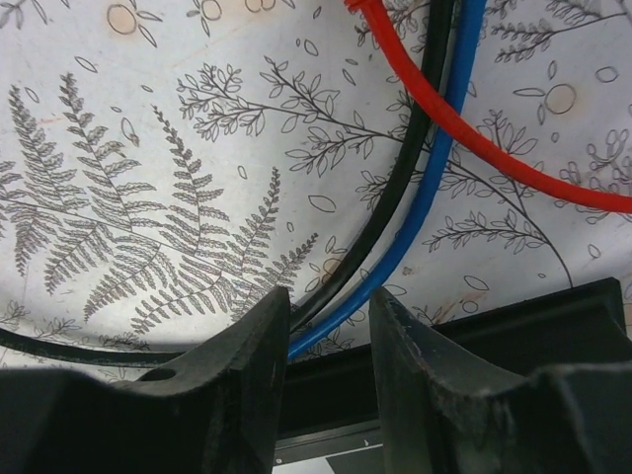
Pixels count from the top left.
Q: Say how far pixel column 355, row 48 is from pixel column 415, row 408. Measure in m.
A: 0.103 m
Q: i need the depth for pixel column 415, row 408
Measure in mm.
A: 65 mm
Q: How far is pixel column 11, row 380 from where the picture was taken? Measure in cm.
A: 3.5 cm
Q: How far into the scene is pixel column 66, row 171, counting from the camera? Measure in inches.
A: 6.1 in
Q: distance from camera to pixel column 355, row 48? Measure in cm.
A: 12.7 cm
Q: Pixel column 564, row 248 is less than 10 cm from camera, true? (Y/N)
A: N
